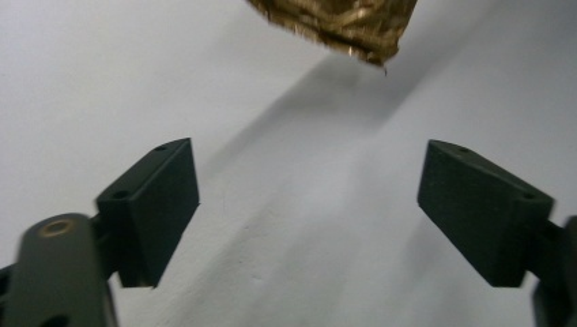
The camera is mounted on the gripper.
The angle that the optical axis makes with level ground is 58°.
